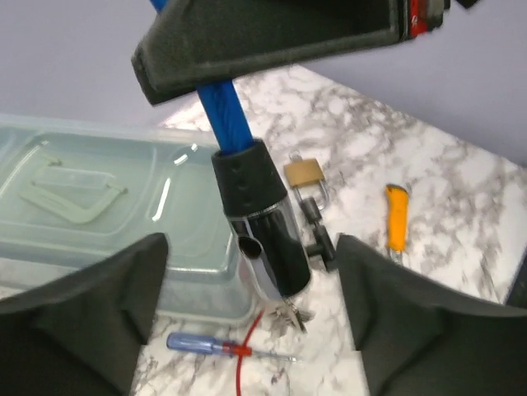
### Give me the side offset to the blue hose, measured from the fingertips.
Left 0.9 centimetres.

